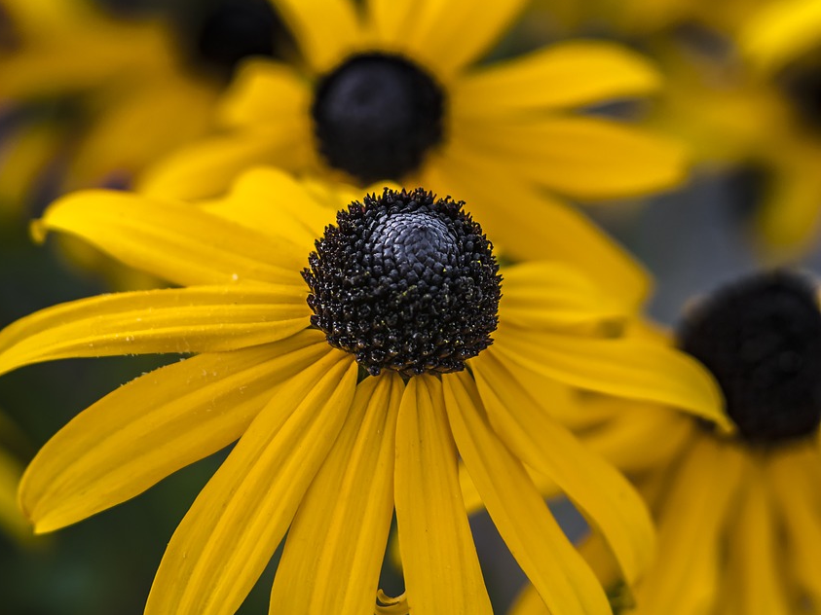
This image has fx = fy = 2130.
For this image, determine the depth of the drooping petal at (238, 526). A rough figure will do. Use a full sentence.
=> The drooping petal at (238, 526) appears at a camera distance of 17 cm.
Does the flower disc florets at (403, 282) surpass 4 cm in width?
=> No
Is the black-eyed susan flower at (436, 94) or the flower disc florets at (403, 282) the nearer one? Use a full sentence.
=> Of the black-eyed susan flower at (436, 94) and the flower disc florets at (403, 282), the shallower in depth is the flower disc florets.
